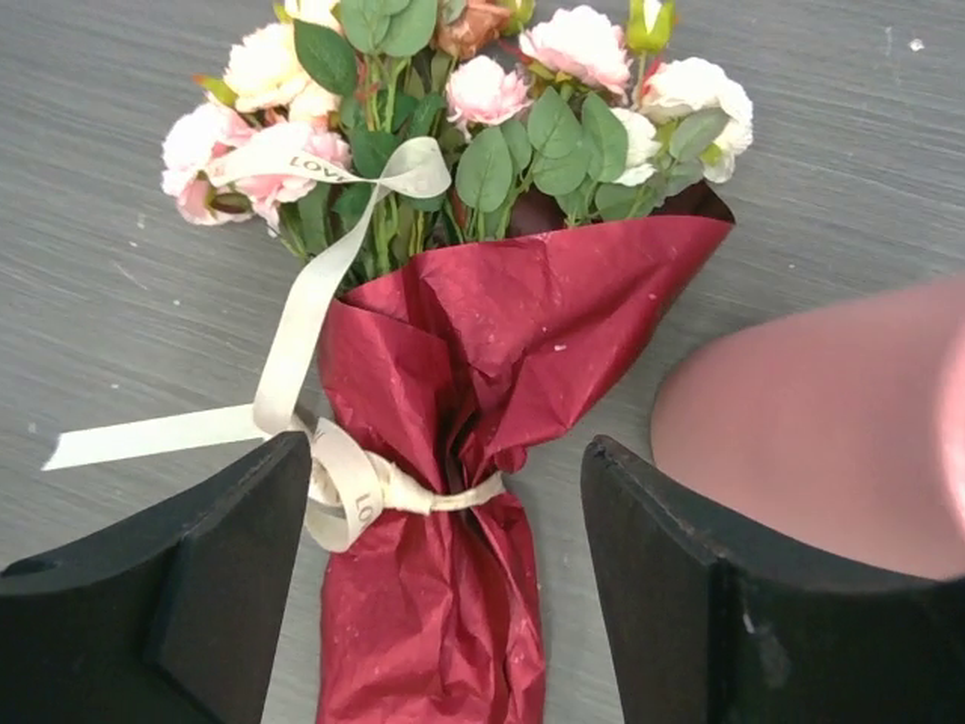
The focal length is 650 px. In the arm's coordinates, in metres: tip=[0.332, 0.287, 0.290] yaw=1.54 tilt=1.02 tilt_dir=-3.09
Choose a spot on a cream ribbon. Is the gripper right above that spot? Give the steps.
Cream ribbon: pixel (361, 486)
Spot straight below the gripper: (498, 457)
Offset right in the picture ~ -0.074 m
Offset up in the picture ~ -0.015 m
Picture right, in the arm's axes = (cos(yaw), sin(yaw)) = (cos(1.54), sin(1.54)) = (0.031, 1.000)
Picture up, in the arm's axes = (-sin(yaw), cos(yaw)) = (-1.000, 0.031)
Move = offset right * picture right + offset up * picture up = -0.074 * (0.031, 1.000) + (-0.015) * (-1.000, 0.031) = (0.013, -0.074) m
New position = tip + move = (0.332, 0.287) + (0.013, -0.074) = (0.345, 0.213) m
Length of the move = sqrt(0.013**2 + (-0.074)**2) = 0.075 m
Lined up (within 0.02 m)? 0.075 >= 0.02, so no
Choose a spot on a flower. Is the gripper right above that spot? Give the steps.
Flower: pixel (575, 44)
Spot straight below the gripper: (498, 457)
Offset right in the picture ~ 0.049 m
Offset up in the picture ~ 0.239 m
Picture right, in the arm's axes = (cos(yaw), sin(yaw)) = (cos(1.54), sin(1.54)) = (0.031, 1.000)
Picture up, in the arm's axes = (-sin(yaw), cos(yaw)) = (-1.000, 0.031)
Move = offset right * picture right + offset up * picture up = 0.049 * (0.031, 1.000) + 0.239 * (-1.000, 0.031) = (-0.237, 0.056) m
New position = tip + move = (0.332, 0.287) + (-0.237, 0.056) = (0.095, 0.343) m
Length of the move = sqrt((-0.237)**2 + 0.056**2) = 0.244 m
Lined up (within 0.02 m)? 0.244 >= 0.02, so no
